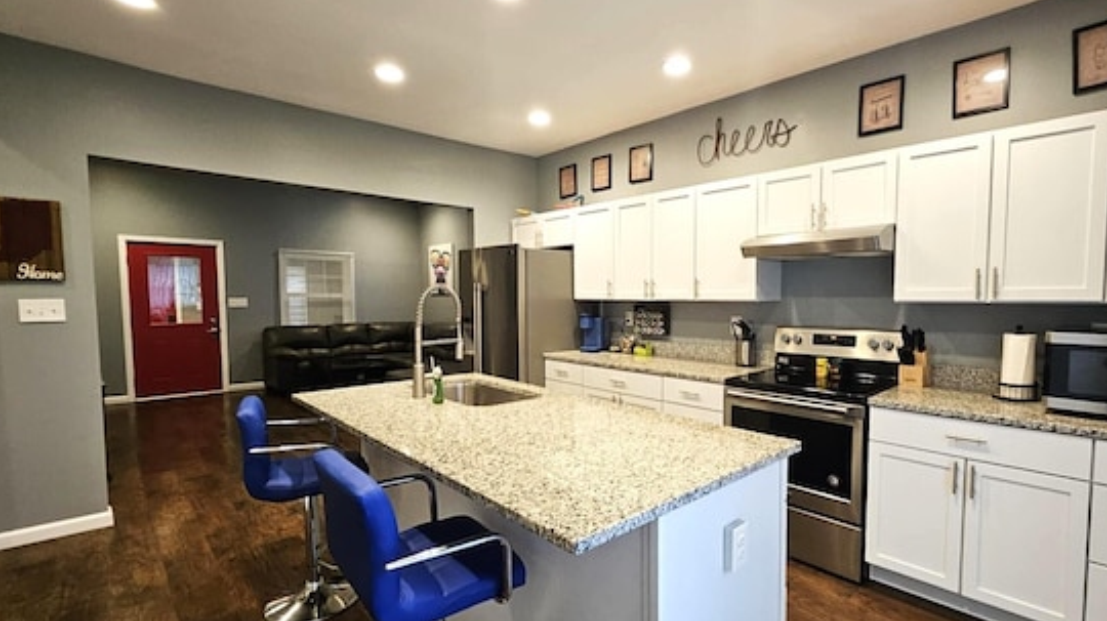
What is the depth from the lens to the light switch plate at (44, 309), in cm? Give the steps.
Opposite edges: (17, 310), (66, 310)
Physical size across the view ~ 26.2 cm
Size in the image = 66 - 17 = 49 px
Focal length ~ 550 px
Depth = focal length * physical size / size in the image = 550 * 26.2 / 49 = 294.1 cm
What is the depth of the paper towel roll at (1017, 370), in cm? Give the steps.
Opposite edges: (1020, 332), (1017, 401)
Physical size across the view ~ 30.1 cm
Size in the image = sqrt((1020 - 1017)**2 + (401 - 332)**2) = 69 px
Depth = focal length * physical size / size in the image = 550 * 30.1 / 69 = 239.9 cm
